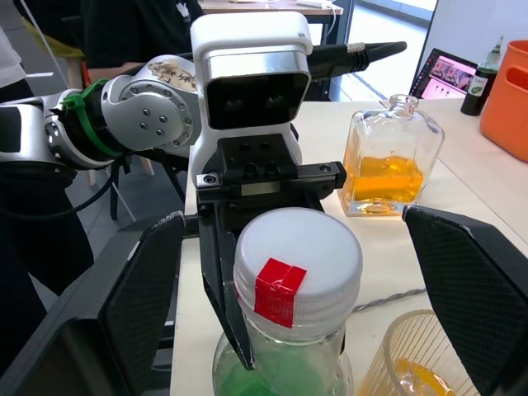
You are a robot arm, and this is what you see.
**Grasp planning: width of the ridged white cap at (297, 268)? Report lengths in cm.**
3.3 cm

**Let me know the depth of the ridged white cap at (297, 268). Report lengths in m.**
0.081 m

